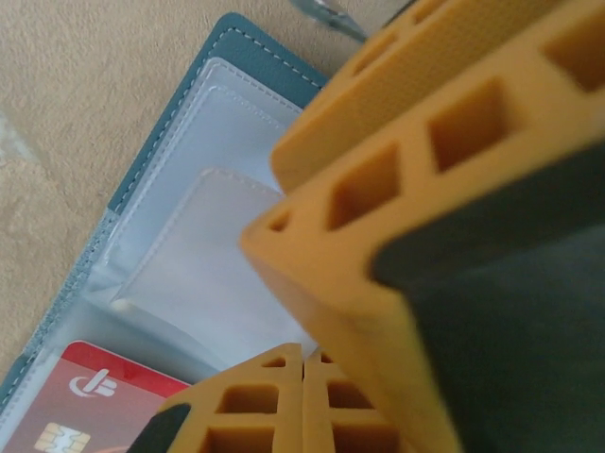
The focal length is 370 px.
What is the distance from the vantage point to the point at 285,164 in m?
0.071

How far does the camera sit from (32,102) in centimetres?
8.2

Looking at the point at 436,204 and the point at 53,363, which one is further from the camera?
the point at 53,363

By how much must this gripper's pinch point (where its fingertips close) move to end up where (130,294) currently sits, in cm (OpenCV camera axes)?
(-4.4, -1.6, 0.2)

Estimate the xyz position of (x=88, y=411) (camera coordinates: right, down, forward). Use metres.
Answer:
(-0.056, 0.050, 0.098)

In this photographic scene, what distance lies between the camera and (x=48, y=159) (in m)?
0.086

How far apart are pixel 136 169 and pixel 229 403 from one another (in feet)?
0.195

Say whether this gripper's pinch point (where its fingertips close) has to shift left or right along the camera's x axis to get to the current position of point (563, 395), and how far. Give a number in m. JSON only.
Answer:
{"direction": "right", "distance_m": 0.018}

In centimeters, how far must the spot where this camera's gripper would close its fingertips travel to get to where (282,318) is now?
1.2

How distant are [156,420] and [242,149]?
2.48 inches

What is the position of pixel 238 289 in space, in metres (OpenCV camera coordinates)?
(-0.016, 0.017, 0.098)

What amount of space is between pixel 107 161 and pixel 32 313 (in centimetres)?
4.4

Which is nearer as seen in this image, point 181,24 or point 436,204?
point 436,204

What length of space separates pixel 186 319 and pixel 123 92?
0.196 ft

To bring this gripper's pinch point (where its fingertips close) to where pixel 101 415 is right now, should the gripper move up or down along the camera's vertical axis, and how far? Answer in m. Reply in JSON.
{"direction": "down", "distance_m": 0.018}

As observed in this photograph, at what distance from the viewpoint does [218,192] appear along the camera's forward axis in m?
0.093

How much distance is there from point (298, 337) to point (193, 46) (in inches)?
3.17

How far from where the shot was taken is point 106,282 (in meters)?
0.093

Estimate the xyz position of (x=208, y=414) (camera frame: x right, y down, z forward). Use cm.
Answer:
(-1.5, 3.2, 6.1)

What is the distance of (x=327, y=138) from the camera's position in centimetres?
6.7

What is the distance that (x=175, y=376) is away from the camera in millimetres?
102

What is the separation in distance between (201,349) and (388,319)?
0.089 meters

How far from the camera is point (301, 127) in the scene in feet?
0.228

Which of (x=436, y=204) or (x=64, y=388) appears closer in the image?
(x=436, y=204)

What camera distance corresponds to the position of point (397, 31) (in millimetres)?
64
